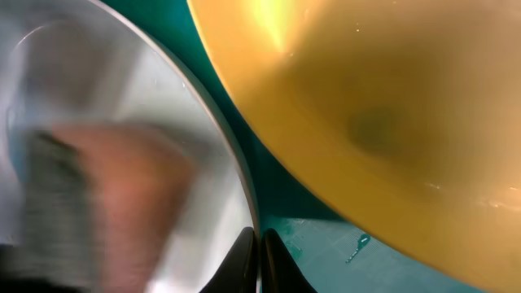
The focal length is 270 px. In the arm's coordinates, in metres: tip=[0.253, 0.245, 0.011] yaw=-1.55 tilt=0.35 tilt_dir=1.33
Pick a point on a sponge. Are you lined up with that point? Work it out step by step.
Sponge: pixel (86, 203)
Spot straight below the gripper: (270, 218)
Error right in the picture ≈ -0.094 m
Error up in the picture ≈ -0.008 m (measured in the arm's xy plane; from this camera angle, the point appears above the landing spot)
Picture right, in the arm's axes = (cos(yaw), sin(yaw)) = (cos(-1.55), sin(-1.55)) = (0.021, -1.000)
Picture up, in the arm's axes = (-sin(yaw), cos(yaw)) = (1.000, 0.021)
Move = error right · picture right + error up · picture up = -0.094 · (0.021, -1.000) + (-0.008) · (1.000, 0.021) = (-0.010, 0.094) m
Goal = tip + move = (0.253, 0.245) + (-0.010, 0.094) = (0.243, 0.339) m
Length of the move = √((-0.010)² + 0.094²) = 0.095 m
Lined up (within 0.02 m)? 0.095 ≥ 0.02, so no
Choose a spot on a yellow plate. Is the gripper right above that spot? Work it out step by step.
Yellow plate: pixel (382, 105)
Spot straight below the gripper: (270, 218)
Error right in the picture ≈ 0.035 m
Error up in the picture ≈ 0.049 m
Picture right, in the arm's axes = (cos(yaw), sin(yaw)) = (cos(-1.55), sin(-1.55)) = (0.021, -1.000)
Picture up, in the arm's axes = (-sin(yaw), cos(yaw)) = (1.000, 0.021)
Move = error right · picture right + error up · picture up = 0.035 · (0.021, -1.000) + 0.049 · (1.000, 0.021) = (0.050, -0.034) m
Goal = tip + move = (0.253, 0.245) + (0.050, -0.034) = (0.303, 0.211) m
Length of the move = √(0.050² + (-0.034)²) = 0.060 m
Lined up (within 0.02 m)? 0.060 ≥ 0.02, so no
